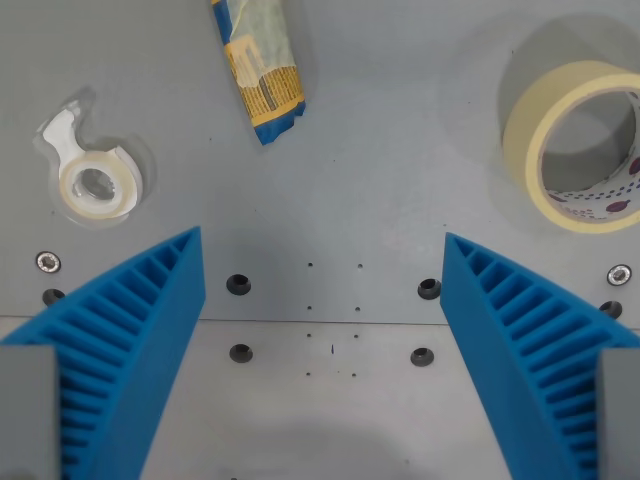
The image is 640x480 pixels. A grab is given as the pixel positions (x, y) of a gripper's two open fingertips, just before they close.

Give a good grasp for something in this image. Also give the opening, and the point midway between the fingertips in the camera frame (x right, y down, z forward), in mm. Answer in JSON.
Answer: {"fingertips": [[60, 145], [145, 219]], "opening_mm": 71, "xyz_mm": [-147, -42, 408]}

